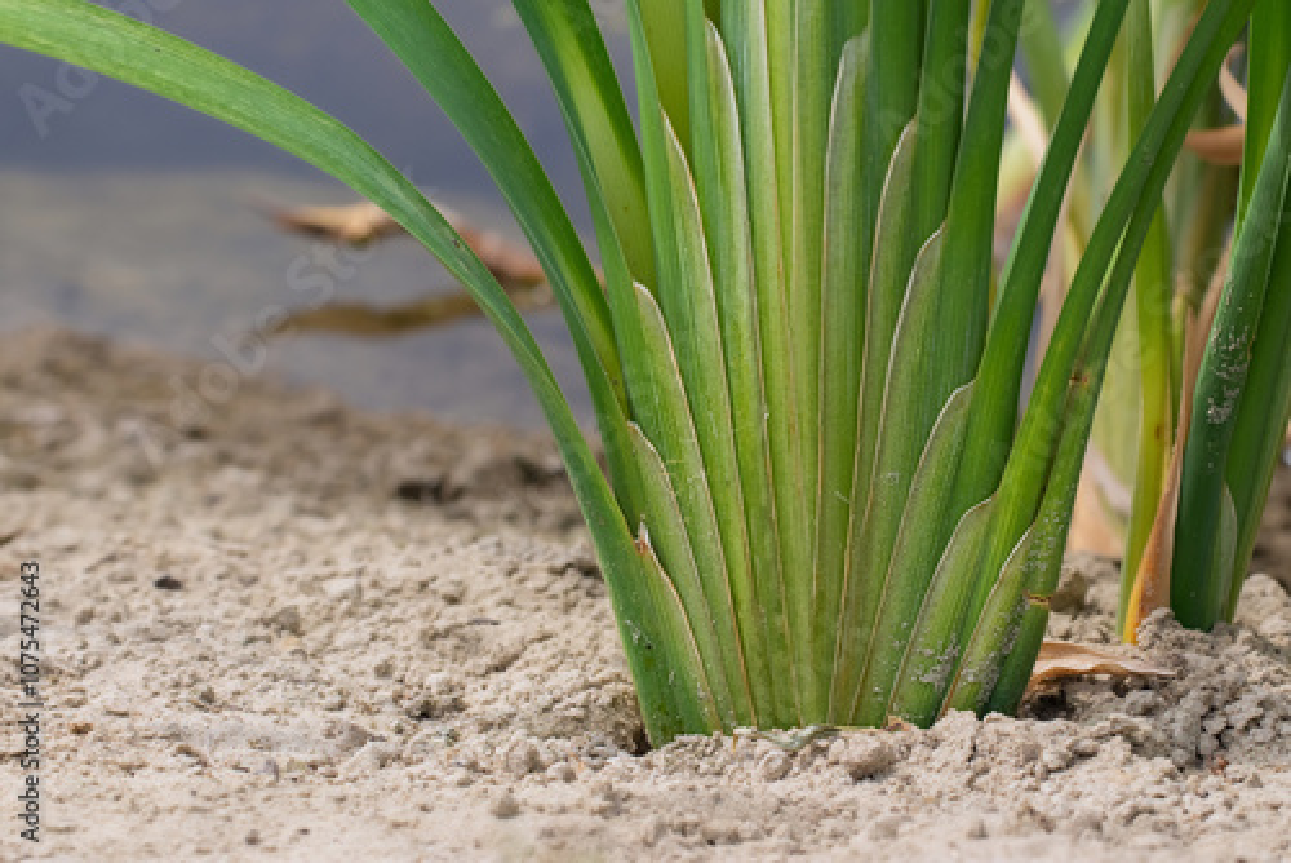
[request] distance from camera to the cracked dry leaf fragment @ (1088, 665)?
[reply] approx. 46.2 cm
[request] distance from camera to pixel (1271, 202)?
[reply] approx. 45.3 cm
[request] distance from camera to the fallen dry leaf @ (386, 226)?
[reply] approx. 87.9 cm
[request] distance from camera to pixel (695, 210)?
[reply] approx. 45.2 cm
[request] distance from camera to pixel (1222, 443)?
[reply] approx. 47.0 cm
